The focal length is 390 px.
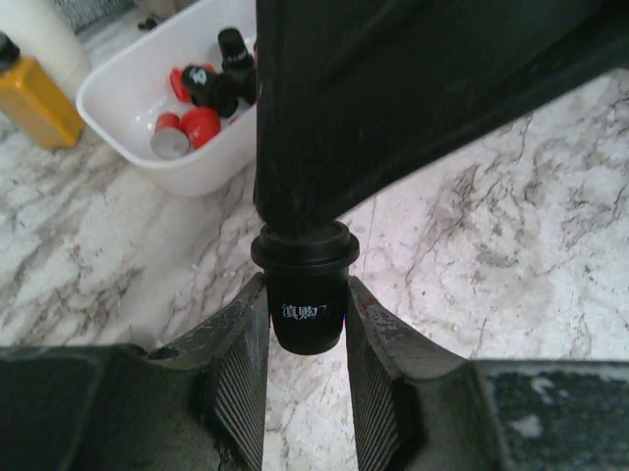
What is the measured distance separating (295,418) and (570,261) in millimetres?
239

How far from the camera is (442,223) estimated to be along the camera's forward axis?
321 millimetres

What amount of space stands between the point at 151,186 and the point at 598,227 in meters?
0.390

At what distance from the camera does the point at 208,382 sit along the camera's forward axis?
0.064m

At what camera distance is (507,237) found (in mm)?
310

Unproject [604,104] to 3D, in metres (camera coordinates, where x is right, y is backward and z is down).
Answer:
(0.281, -0.368, -0.128)

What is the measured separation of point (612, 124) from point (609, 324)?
20.0 cm

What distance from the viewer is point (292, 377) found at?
27.3cm

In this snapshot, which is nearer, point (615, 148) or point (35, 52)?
point (615, 148)

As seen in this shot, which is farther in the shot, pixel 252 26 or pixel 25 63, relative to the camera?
pixel 252 26

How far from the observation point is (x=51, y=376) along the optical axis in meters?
0.033

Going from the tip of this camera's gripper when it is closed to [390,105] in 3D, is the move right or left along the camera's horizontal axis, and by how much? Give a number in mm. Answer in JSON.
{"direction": "right", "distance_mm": 21}

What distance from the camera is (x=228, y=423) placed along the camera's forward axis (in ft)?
0.254

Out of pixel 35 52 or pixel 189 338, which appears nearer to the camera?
pixel 189 338

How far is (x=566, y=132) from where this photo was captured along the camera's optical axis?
35.5 centimetres

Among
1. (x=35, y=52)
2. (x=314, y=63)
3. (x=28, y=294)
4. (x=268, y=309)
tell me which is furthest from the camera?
(x=35, y=52)

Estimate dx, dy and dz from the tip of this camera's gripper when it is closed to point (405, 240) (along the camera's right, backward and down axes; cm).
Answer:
(8.1, -16.6, -1.5)

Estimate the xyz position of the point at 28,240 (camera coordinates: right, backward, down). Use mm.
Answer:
(-261, -347, 4)

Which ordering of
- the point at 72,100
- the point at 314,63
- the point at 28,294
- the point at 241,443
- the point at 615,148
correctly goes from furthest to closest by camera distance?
the point at 72,100 > the point at 615,148 > the point at 28,294 > the point at 241,443 > the point at 314,63

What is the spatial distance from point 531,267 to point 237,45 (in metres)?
0.347

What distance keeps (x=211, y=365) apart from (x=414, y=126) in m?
0.058

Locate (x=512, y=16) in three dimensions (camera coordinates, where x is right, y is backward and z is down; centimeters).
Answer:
(3.2, -6.1, -3.6)

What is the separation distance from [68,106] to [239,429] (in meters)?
0.414

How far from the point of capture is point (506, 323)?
278 millimetres

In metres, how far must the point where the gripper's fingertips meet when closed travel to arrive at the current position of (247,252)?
0.180

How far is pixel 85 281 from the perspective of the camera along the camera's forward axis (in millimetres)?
323

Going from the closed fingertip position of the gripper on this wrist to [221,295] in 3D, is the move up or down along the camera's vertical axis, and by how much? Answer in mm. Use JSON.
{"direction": "down", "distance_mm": 29}
